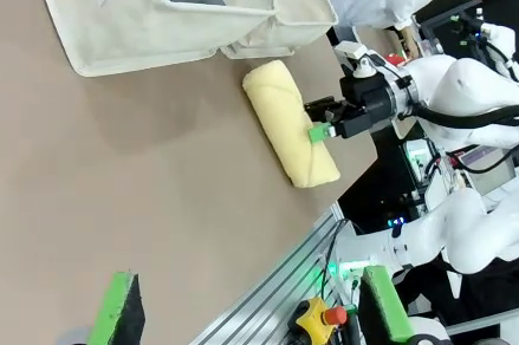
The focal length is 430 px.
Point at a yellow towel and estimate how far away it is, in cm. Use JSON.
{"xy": [290, 123], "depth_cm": 68.7}
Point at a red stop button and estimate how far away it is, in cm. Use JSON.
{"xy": [329, 318], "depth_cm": 81.5}
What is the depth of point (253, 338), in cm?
74.0
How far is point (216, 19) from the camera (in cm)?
47.1
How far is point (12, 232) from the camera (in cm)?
32.4
